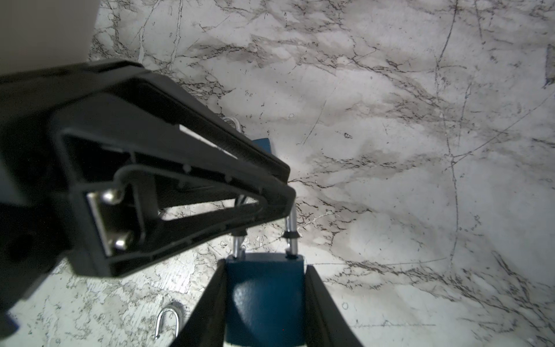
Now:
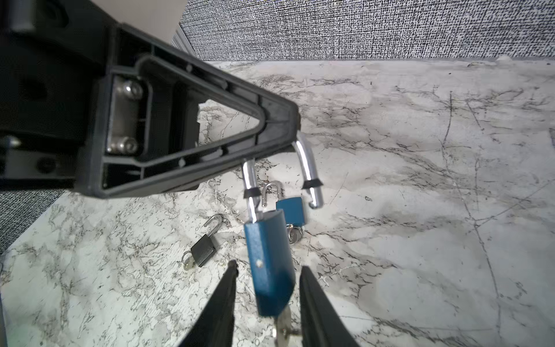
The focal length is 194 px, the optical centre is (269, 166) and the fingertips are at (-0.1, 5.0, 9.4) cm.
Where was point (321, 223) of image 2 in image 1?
[293, 169]
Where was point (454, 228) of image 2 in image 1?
[432, 167]
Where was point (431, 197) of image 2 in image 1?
[415, 132]
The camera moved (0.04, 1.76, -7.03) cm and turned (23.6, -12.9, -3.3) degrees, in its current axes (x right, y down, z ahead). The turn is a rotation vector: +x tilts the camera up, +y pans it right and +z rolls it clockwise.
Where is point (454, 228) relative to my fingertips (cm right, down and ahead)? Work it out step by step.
In image 1: (432, 167)
Lens distortion: small
Corrected for the turn = (432, 167) rotated by (-23.6, 12.9, 3.3) degrees = (553, 282)
Parallax in x = 553 - 454 = 99 px
Pixels from centre = 553 - 269 = 284 px
Depth = (focal length * move right - pixels from centre * move ahead) / parallax = (194 * 0.04 - 284 * (-7.03)) / 99 = (7.76 - (-1996.52)) / 99 = 2004.28 / 99 = 20.2 cm
Right of the camera ≈ 19.3 cm
Down from the camera ≈ 6.1 cm
From the fingertips = (right, down, depth) - fingertips = (19.3, 6.1, 20.2) - (-0.1, 5.0, 9.4) = (19.4, 1.1, 10.8) cm
Between the fingers? no
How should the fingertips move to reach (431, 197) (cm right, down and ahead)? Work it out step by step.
In image 1: (415, 132)
Lens distortion: small
Corrected for the turn = (415, 132) rotated by (-23.6, 12.9, 3.3) degrees = (504, 228)
Parallax in x = 504 - 431 = 73 px
Pixels from centre = 504 - 269 = 235 px
Depth = (focal length * move right - pixels from centre * move ahead) / parallax = (194 * 0.04 - 235 * (-7.03)) / 73 = (7.76 - (-1652.05)) / 73 = 1659.81 / 73 = 22.7 cm
Right of the camera ≈ 19.0 cm
Down from the camera ≈ 3.4 cm
From the fingertips = (right, down, depth) - fingertips = (19.0, 3.4, 22.7) - (-0.1, 5.0, 9.4) = (19.1, -1.6, 13.3) cm
Between the fingers? no
